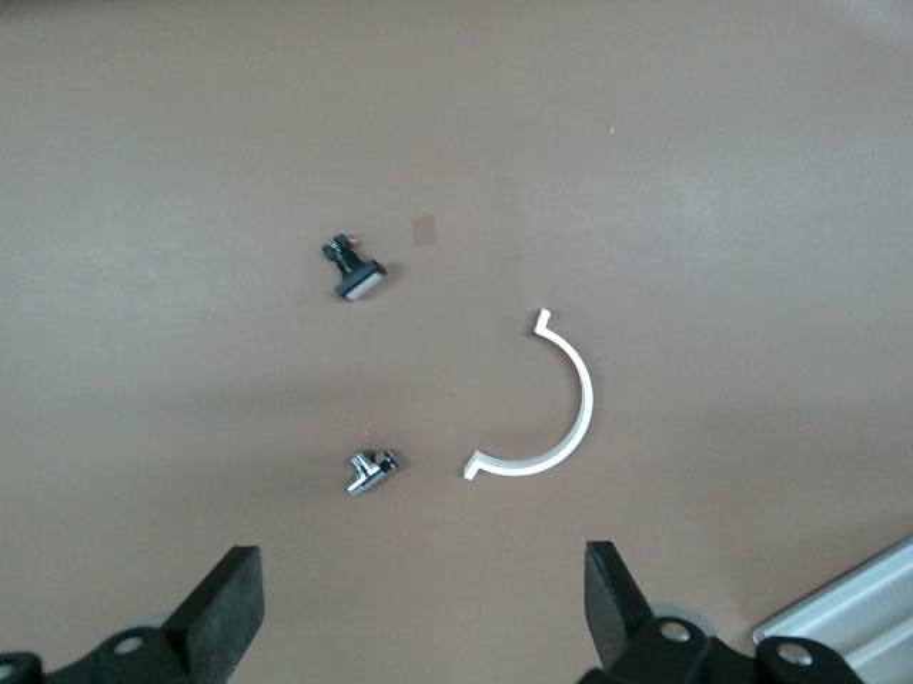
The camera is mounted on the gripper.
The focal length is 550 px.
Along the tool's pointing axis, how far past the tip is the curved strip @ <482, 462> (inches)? About 16.1 inches, forward only.
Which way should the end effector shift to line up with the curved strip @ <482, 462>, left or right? Right, judging by the image.
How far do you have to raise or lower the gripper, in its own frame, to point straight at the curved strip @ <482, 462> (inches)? Go 3.7 inches down.
